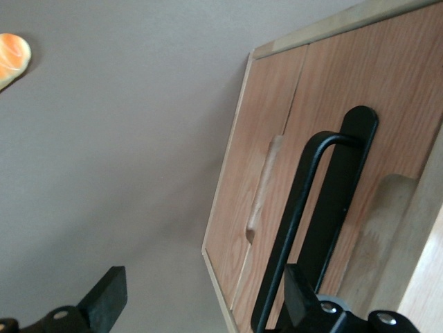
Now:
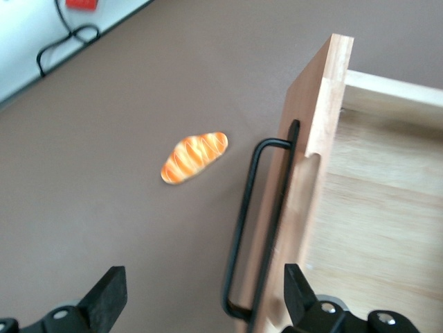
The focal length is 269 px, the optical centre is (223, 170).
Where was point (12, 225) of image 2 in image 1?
out of view
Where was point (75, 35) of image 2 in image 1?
out of view
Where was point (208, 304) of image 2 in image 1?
[36, 277]
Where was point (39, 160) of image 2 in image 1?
out of view
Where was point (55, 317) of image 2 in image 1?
on the gripper
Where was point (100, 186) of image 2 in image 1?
out of view
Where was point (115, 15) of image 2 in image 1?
out of view
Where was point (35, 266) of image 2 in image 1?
out of view
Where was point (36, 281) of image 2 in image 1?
out of view
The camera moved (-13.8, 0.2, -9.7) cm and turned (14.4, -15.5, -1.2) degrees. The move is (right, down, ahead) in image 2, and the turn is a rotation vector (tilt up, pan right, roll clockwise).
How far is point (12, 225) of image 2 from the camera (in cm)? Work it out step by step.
Match in image 1: out of view, so can't triangulate
Estimated depth ≈ 47.7 cm
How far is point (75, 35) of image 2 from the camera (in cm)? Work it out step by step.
Match in image 1: out of view, so can't triangulate
Estimated depth ≈ 46.8 cm
